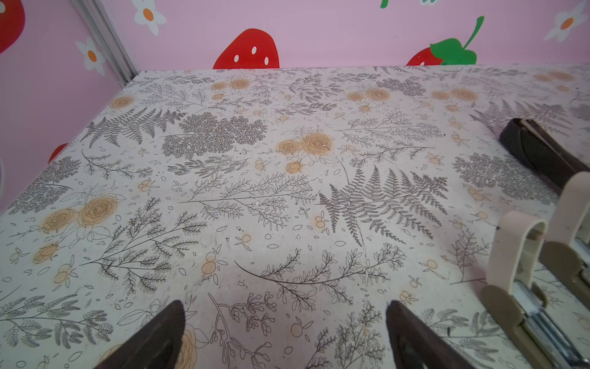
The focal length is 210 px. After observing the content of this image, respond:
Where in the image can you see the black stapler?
[536, 146]

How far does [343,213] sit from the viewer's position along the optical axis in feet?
0.736

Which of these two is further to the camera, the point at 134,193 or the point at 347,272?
the point at 134,193

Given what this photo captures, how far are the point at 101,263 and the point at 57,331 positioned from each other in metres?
0.054

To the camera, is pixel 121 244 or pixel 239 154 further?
pixel 239 154

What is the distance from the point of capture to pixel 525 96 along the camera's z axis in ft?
1.150

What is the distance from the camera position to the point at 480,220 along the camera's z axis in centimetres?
21.5

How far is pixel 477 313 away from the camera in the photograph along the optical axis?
166 millimetres

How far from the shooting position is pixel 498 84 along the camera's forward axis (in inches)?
14.86

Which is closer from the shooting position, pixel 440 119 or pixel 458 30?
pixel 440 119

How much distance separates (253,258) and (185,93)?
34.5cm

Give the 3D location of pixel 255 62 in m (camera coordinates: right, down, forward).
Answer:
(-0.071, -0.280, 0.474)

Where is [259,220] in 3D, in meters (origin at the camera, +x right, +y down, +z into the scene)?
(-0.029, 0.028, 0.223)

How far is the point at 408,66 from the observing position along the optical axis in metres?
0.429

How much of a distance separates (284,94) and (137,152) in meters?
0.253

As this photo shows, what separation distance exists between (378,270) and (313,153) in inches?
6.17

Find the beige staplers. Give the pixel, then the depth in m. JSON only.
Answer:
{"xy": [511, 256], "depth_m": 0.142}

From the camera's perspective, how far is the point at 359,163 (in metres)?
0.269

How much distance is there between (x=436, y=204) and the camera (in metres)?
0.227
